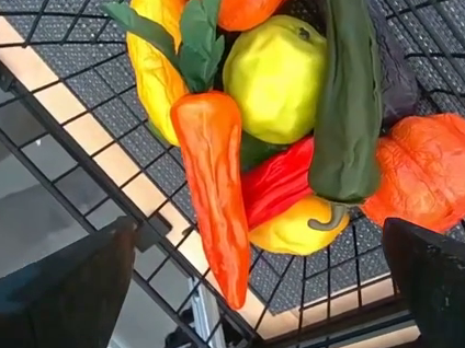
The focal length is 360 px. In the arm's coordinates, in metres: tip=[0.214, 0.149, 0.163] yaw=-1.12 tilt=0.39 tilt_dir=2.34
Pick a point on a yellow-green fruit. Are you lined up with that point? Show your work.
Yellow-green fruit: at (275, 61)
Going straight down, the gripper lands at: (315, 131)
Gap right in the picture ≈ -0.028 m
Gap up in the picture ≈ 0.030 m
Picture right, in the arm's axes = (cos(yaw), sin(yaw)) = (cos(-1.12), sin(-1.12)) = (0.436, -0.900)
Picture up, in the arm's axes = (-sin(yaw), cos(yaw)) = (0.900, 0.436)
Move = gap right × picture right + gap up × picture up = -0.028 × (0.436, -0.900) + 0.030 × (0.900, 0.436) = (0.015, 0.038) m
New position = tip + move = (0.214, 0.149) + (0.015, 0.038) = (0.229, 0.187) m
Distance to move = √(0.015² + 0.038²) = 0.041 m
Lined up (within 0.02 m)? 0.041 ≥ 0.02, so no
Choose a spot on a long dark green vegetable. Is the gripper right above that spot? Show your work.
Long dark green vegetable: at (344, 172)
Going straight down, the gripper lands at: (315, 131)
Gap right in the picture ≈ 0.018 m
Gap up in the picture ≈ -0.013 m
Picture right, in the arm's axes = (cos(yaw), sin(yaw)) = (cos(-1.12), sin(-1.12)) = (0.436, -0.900)
Picture up, in the arm's axes = (-sin(yaw), cos(yaw)) = (0.900, 0.436)
Move = gap right × picture right + gap up × picture up = 0.018 × (0.436, -0.900) + (-0.013) × (0.900, 0.436) = (-0.004, -0.022) m
New position = tip + move = (0.214, 0.149) + (-0.004, -0.022) = (0.210, 0.127) m
Distance to move = √((-0.004)² + (-0.022)²) = 0.022 m
Lined up (within 0.02 m)? 0.022 ≥ 0.02, so no
